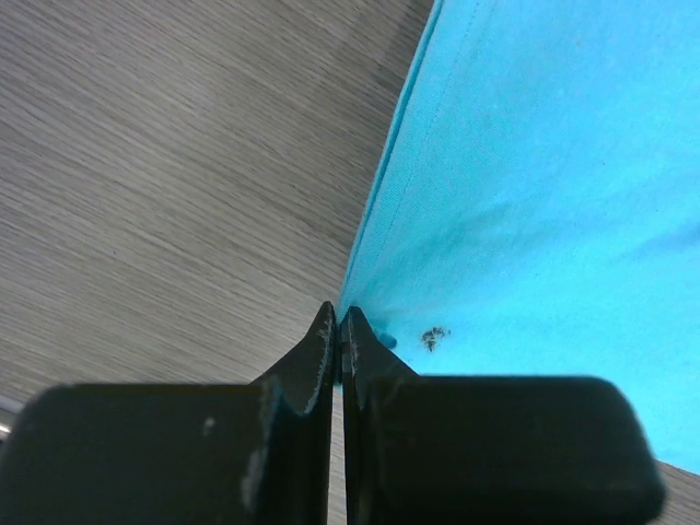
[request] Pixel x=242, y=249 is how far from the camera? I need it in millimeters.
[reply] It's about 193mm away.
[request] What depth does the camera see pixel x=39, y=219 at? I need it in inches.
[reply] It's 7.3in away.
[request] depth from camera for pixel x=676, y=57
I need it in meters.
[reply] It's 0.161m away.
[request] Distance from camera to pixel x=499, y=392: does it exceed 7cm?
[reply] Nope
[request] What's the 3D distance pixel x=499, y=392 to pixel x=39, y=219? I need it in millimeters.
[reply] I'd say 214mm.
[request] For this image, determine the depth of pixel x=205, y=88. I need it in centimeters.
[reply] It's 16.8cm away.
